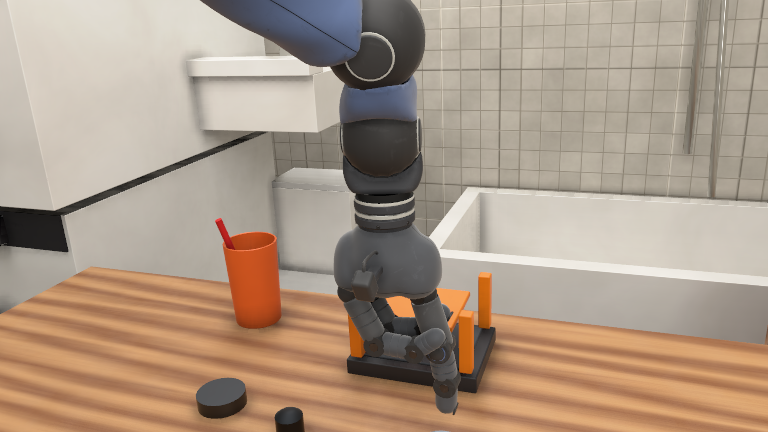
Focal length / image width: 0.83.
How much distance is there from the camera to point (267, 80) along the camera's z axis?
1570 millimetres

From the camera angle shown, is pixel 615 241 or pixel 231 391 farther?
pixel 615 241

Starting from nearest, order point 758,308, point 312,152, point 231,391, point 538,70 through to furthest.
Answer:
point 231,391, point 758,308, point 538,70, point 312,152

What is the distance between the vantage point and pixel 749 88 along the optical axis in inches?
82.93

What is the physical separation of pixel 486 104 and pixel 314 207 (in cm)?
81.0

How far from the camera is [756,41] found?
205.8 cm

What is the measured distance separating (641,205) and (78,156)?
5.990 ft

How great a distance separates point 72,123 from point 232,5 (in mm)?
938

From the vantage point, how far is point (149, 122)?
149.7 cm

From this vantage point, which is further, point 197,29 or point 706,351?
point 197,29

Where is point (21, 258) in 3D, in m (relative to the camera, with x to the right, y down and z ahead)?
(-0.779, 0.091, 1.378)

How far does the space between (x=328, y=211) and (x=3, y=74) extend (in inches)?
40.57

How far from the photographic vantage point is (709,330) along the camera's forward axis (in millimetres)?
1684

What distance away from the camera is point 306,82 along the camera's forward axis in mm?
1536

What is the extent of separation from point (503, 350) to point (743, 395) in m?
0.290

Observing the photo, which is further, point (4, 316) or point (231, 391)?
point (4, 316)

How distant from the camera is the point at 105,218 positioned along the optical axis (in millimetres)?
1400

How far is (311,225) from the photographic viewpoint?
6.810ft

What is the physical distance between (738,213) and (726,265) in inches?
7.66

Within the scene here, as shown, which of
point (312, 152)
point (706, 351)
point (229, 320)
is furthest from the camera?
point (312, 152)

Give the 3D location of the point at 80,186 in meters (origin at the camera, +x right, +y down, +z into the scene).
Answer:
(-0.623, -0.061, 1.315)

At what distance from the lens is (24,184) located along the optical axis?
1262 millimetres

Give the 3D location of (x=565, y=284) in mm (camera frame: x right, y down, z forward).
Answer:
(503, 190, 1776)
